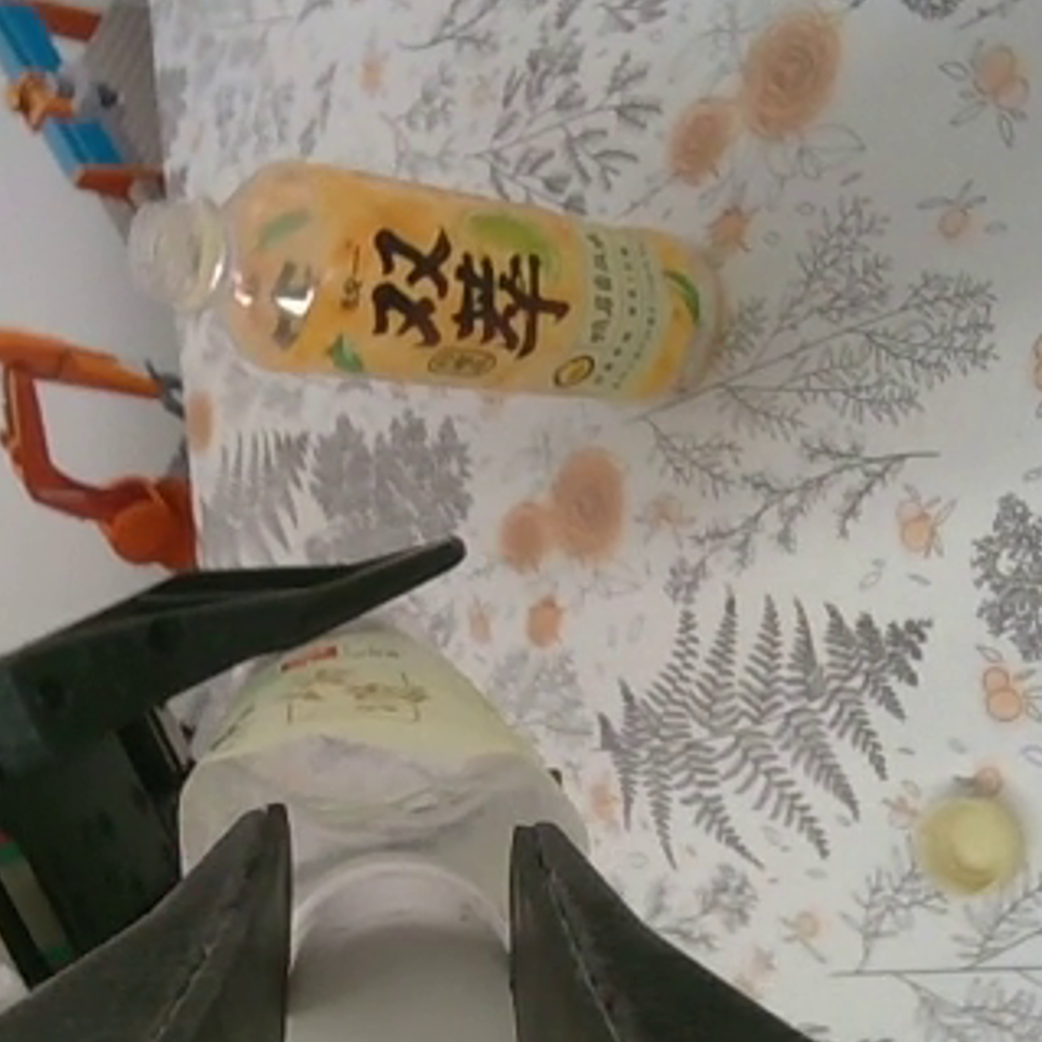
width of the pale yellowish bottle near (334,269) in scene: 6 centimeters
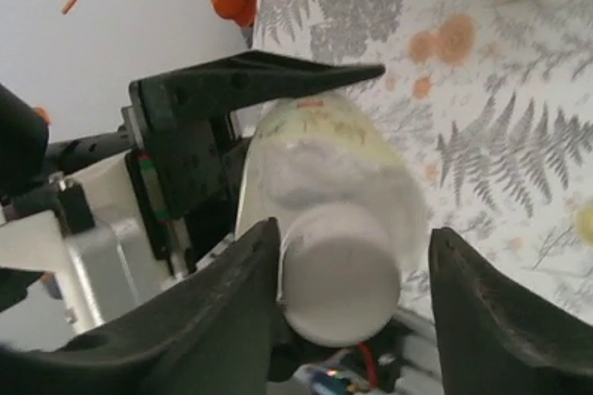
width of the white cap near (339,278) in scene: 3 centimeters
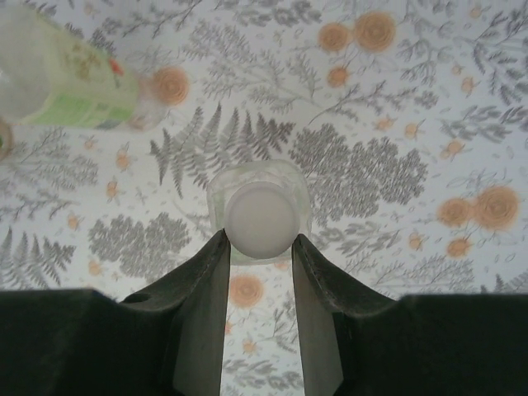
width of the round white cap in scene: 3 centimeters
